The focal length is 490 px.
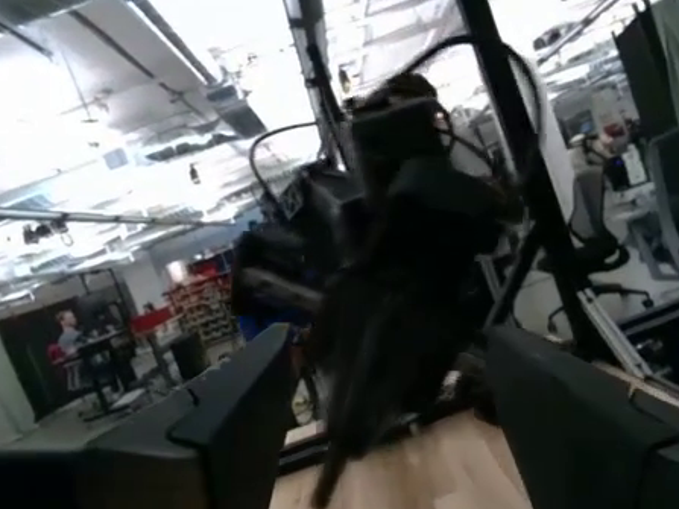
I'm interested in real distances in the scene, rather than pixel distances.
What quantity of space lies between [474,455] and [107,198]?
16.959 feet

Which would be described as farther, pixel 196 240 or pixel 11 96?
pixel 196 240

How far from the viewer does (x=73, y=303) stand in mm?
5157

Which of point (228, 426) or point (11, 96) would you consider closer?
point (228, 426)

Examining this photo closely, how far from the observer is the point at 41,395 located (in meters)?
4.939

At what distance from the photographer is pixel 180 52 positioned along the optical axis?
12.110ft

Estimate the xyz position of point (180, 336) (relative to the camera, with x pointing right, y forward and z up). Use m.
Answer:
(-1.738, 5.403, -0.899)

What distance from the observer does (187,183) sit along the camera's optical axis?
523.7cm

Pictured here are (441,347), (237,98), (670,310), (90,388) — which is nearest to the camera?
(441,347)

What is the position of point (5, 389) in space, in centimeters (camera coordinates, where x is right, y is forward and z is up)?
(-317.6, 470.9, -128.9)

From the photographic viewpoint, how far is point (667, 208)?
2.184 m

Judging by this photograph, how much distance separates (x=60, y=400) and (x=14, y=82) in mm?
3067

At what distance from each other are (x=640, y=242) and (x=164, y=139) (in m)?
4.300

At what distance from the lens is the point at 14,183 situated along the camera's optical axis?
458.7 centimetres

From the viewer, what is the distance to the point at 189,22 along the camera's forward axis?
3.346 metres

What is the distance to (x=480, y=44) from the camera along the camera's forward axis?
0.738 metres

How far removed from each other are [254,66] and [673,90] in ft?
10.085

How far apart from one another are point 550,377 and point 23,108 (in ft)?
15.441

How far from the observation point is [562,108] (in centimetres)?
376.1

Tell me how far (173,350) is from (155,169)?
1936 millimetres

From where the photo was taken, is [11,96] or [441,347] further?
[11,96]

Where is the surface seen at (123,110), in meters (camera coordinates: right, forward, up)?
(-1.917, 4.449, 1.282)

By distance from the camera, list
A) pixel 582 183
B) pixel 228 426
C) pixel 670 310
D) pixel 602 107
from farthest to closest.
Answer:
pixel 602 107 > pixel 582 183 > pixel 670 310 > pixel 228 426
